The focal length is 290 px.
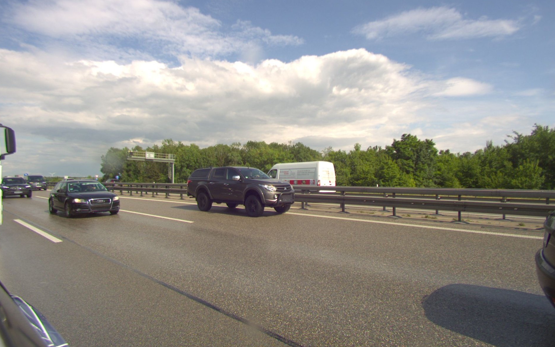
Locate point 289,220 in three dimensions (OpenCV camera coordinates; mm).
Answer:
(371, 1504, 9627)

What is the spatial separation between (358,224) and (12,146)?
384 inches

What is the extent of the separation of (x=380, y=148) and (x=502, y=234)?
60.8 m

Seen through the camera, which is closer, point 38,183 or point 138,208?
point 138,208

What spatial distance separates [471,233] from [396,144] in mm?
55422

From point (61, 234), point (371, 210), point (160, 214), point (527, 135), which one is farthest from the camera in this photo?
point (527, 135)

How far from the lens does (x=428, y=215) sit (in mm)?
10453

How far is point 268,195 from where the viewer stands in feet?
35.1

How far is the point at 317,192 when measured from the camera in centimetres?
1507

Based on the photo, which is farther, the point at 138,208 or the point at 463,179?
the point at 463,179

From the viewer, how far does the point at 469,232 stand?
724 centimetres

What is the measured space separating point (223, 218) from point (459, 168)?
6161cm

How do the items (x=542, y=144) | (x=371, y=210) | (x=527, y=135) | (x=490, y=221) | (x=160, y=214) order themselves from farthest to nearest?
(x=527, y=135), (x=542, y=144), (x=371, y=210), (x=160, y=214), (x=490, y=221)

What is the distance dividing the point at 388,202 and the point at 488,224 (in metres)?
2.85

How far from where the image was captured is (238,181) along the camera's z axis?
36.2 ft

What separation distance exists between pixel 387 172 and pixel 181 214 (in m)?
42.9

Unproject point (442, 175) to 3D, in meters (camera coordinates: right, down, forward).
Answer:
(31.30, 0.34, 56.70)

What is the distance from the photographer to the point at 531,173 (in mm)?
39322

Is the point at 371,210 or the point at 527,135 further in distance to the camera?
the point at 527,135

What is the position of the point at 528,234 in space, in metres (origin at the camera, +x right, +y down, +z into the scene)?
(5.82, 1.39, 6.97)

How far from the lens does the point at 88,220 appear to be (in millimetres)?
10340

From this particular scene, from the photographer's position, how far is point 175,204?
53.0 feet

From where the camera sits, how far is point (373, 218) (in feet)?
33.0
